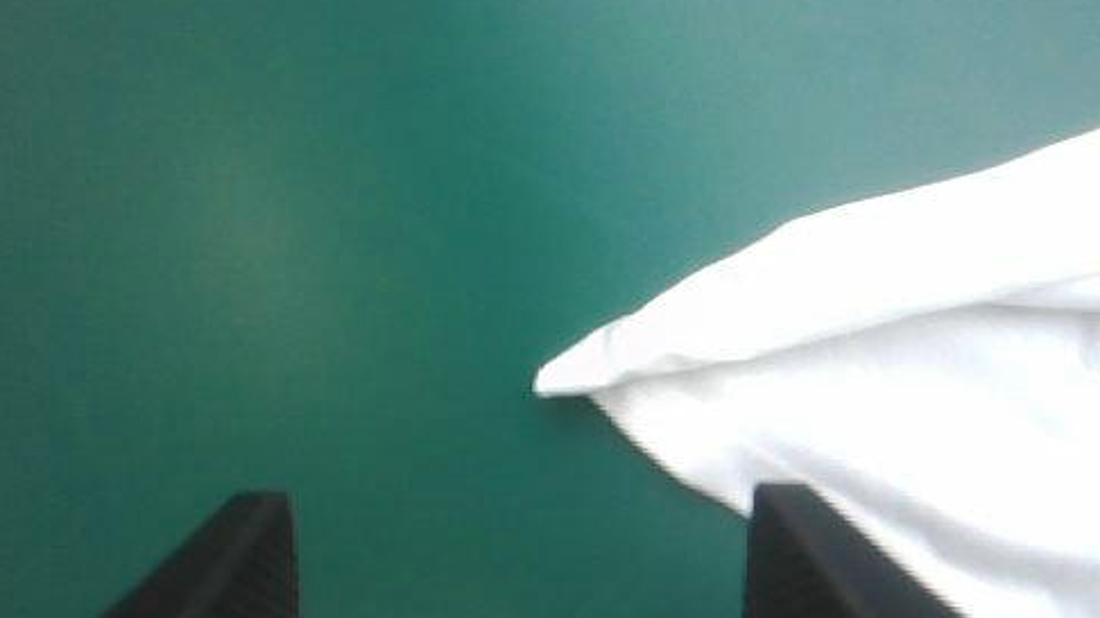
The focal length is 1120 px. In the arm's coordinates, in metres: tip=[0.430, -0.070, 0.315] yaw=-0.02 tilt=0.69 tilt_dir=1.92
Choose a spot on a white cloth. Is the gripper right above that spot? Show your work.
White cloth: pixel (990, 361)
Where the gripper would land: (744, 573)
Offset right in the image ~ 0.074 m
Offset up in the image ~ 0.057 m
Image right, in the arm's axes = (cos(yaw), sin(yaw)) = (cos(-0.02), sin(-0.02)) = (1.000, -0.020)
Image up, in the arm's axes = (-sin(yaw), cos(yaw)) = (0.020, 1.000)
Move = offset right * image right + offset up * image up = 0.074 * (1.000, -0.020) + 0.057 * (0.020, 1.000) = (0.075, 0.056) m
New position = tip + move = (0.430, -0.070) + (0.075, 0.056) = (0.505, -0.014) m
Length of the move = sqrt(0.075**2 + 0.056**2) = 0.094 m
Lined up (within 0.02 m)? 0.094 >= 0.02, so no
